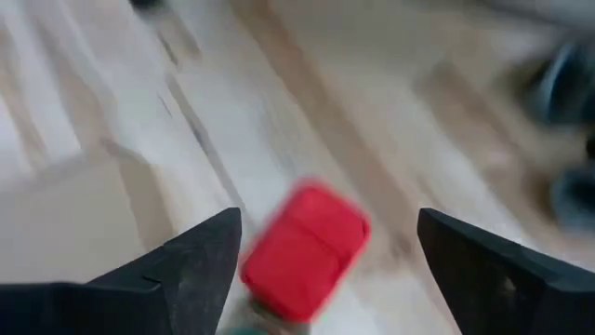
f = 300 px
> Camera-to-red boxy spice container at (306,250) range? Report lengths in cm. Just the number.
15.3
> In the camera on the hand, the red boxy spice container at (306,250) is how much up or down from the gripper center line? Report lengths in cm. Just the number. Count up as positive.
-3.7
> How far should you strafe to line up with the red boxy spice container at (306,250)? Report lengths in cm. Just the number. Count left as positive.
+0.9
